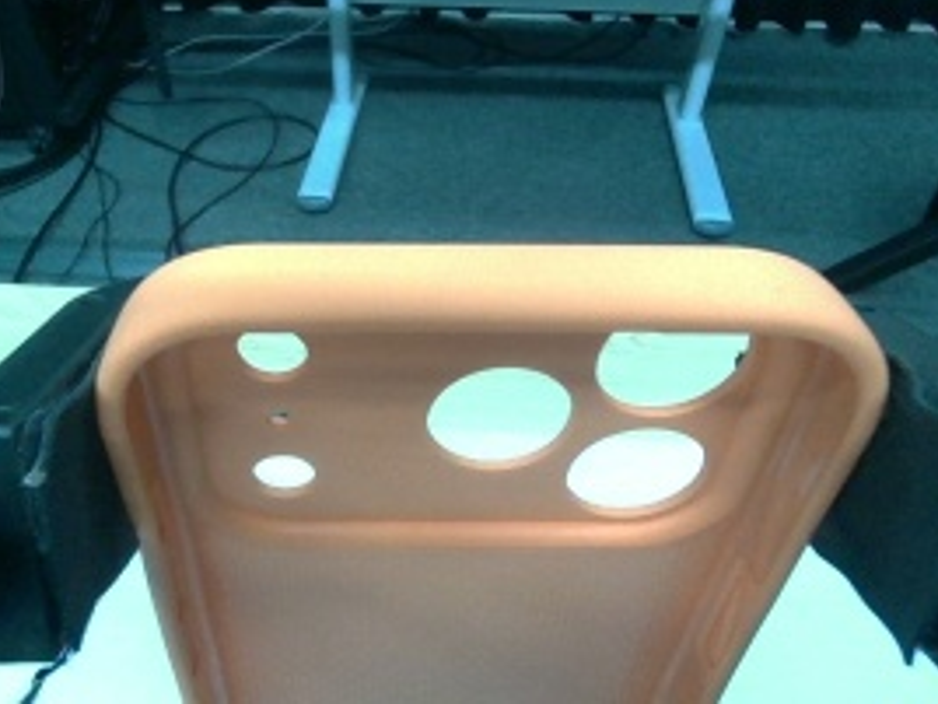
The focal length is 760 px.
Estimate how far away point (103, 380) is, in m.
0.070
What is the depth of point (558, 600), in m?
0.095
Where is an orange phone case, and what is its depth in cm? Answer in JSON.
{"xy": [414, 572], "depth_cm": 9.3}
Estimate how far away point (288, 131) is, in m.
1.669
